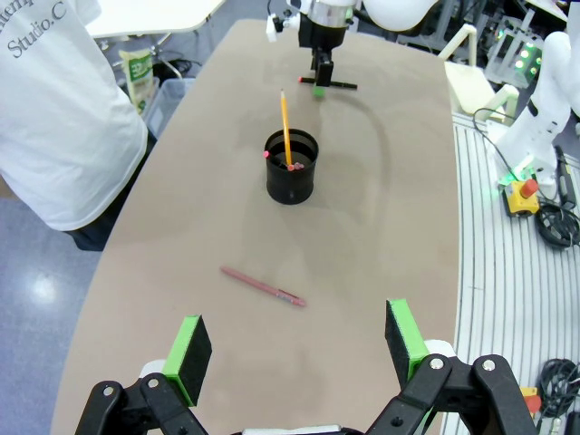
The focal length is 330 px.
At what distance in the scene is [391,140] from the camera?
2.073 feet

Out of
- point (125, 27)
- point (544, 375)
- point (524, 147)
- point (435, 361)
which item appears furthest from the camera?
point (125, 27)

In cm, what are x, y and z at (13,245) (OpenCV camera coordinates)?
(-170.6, 13.1, 148.9)

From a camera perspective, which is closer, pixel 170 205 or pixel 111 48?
pixel 170 205

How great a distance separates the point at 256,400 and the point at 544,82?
2.894 feet

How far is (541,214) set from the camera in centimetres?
70.7

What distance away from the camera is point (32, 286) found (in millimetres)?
1389

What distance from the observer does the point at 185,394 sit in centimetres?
10.4

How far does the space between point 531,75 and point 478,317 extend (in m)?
2.86

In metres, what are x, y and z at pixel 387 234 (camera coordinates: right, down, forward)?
(0.161, 0.018, 0.541)

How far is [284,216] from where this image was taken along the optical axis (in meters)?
0.55

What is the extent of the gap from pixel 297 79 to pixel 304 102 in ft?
0.27

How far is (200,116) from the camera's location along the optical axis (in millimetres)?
647

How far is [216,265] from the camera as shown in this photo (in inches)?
20.03

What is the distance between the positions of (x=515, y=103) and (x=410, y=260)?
769mm

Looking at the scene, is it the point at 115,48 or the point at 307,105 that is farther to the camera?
the point at 115,48

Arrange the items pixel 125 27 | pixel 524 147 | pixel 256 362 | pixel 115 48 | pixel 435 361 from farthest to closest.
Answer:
pixel 115 48 → pixel 125 27 → pixel 524 147 → pixel 256 362 → pixel 435 361

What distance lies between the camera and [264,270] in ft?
1.67

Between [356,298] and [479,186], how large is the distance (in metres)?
0.52

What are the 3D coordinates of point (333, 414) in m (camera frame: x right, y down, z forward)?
(0.060, 0.272, 0.413)

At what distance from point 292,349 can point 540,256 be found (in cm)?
68.4

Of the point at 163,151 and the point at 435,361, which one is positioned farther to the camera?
the point at 163,151

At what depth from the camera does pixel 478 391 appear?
0.08 meters
